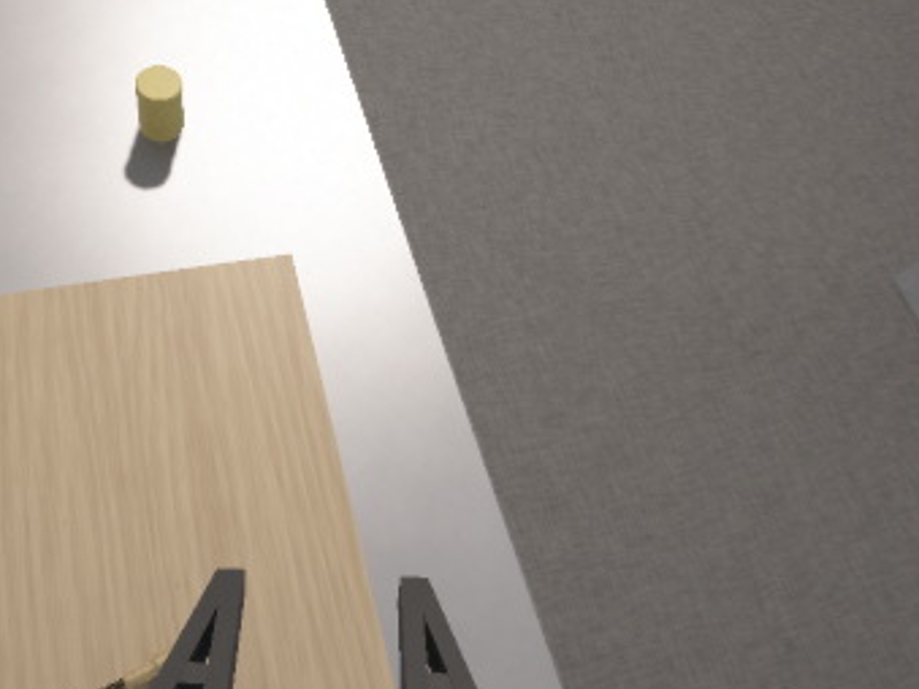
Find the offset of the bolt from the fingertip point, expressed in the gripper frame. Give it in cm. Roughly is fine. left by 8, down by 21 and forward by 13
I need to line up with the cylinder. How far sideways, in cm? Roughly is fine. left by 9
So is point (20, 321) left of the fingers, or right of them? left
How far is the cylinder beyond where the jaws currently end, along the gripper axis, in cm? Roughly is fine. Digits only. 33
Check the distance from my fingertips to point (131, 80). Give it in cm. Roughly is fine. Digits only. 40
